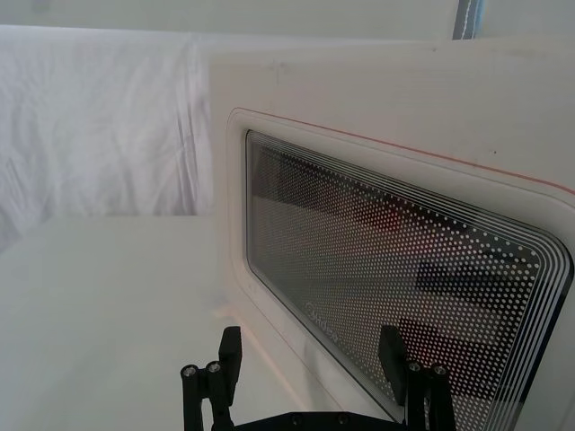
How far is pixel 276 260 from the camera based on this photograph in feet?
0.924

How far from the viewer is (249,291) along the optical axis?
32.5cm

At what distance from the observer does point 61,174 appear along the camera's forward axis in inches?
25.82

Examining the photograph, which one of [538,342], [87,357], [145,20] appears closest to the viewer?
[538,342]

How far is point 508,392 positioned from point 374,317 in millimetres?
71

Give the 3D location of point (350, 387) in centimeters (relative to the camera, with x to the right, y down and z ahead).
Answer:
(3.8, 10.6, 21.8)

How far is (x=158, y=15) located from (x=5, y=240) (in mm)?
579

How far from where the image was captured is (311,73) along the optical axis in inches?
7.48

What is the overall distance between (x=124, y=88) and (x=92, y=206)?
232 mm

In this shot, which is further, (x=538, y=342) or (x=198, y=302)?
(x=198, y=302)

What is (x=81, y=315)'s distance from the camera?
0.373 meters

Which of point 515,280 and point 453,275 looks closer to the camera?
point 515,280

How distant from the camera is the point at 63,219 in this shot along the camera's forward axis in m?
0.597

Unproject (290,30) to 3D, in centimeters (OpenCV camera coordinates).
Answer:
(0.2, -43.9, 83.7)

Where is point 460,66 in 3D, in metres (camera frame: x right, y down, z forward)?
(0.058, -0.051, 0.121)

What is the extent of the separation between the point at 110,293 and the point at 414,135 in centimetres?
39.0

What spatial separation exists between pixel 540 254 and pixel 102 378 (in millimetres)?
330

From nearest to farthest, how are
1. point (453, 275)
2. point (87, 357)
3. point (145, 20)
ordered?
point (453, 275) < point (87, 357) < point (145, 20)

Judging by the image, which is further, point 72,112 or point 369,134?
point 72,112

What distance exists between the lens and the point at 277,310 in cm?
28.8

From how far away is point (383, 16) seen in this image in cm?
83.7

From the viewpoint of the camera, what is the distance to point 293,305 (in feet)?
0.880

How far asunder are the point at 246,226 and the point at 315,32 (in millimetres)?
698
